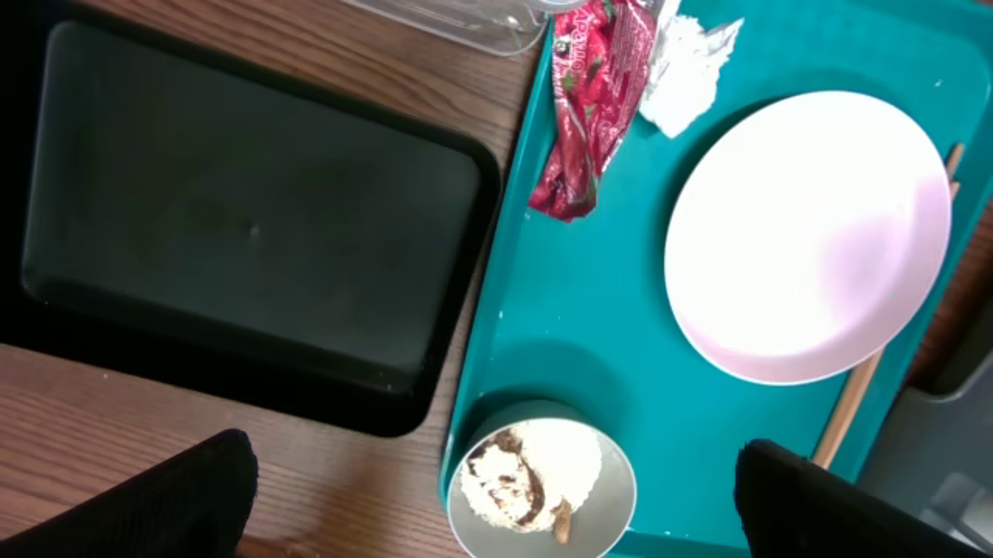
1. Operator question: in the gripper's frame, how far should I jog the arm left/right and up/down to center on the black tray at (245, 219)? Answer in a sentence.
It's 15.3cm to the left and 2.8cm down.
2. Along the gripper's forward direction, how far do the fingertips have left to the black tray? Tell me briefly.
Estimated 21.8cm.
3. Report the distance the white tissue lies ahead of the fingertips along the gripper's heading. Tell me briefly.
Around 22.0cm to go.
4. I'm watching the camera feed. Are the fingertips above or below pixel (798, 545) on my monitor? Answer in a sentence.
The fingertips appear above pixel (798, 545) in the 2D image.
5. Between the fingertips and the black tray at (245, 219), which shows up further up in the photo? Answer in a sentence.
In the photo, the black tray at (245, 219) appears further up.
